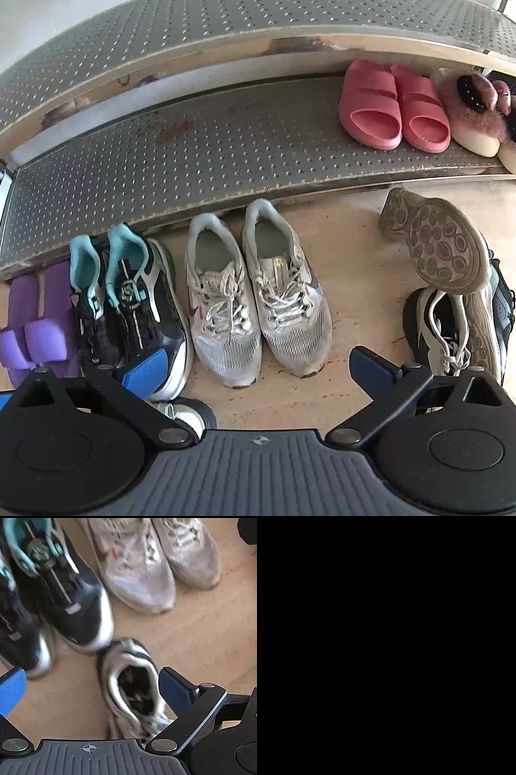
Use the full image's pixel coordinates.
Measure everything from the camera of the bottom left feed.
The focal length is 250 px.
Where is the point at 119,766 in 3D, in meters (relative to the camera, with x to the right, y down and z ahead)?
(-0.001, 0.030, 0.058)

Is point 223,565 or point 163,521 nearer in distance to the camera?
point 163,521

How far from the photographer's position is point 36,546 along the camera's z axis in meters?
0.29

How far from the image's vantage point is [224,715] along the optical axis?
94 millimetres

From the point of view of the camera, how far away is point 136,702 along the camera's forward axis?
12.45 inches

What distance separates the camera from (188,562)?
1.184 ft

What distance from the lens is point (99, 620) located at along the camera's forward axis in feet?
1.11

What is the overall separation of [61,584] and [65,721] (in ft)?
0.72

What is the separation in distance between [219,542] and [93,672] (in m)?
0.32

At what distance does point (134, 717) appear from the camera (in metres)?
0.30

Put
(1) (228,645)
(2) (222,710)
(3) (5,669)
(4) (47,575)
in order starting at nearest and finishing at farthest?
(2) (222,710)
(4) (47,575)
(3) (5,669)
(1) (228,645)

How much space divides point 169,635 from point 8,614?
24.5 cm

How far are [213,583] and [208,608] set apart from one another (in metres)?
0.05

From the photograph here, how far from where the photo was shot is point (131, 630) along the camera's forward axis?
1.289 ft

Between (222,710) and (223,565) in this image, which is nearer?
(222,710)

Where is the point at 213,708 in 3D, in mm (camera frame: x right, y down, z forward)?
(31, 23, 86)

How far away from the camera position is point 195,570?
0.36 meters

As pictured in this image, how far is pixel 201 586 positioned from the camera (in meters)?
0.37

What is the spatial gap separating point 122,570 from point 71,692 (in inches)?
7.92

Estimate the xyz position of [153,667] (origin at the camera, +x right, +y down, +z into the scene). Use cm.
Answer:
(3.1, 2.6, 31.4)

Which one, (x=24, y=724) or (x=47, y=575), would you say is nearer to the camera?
(x=47, y=575)

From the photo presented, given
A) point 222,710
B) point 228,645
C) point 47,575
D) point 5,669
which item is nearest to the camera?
point 222,710

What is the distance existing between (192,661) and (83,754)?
36.5cm
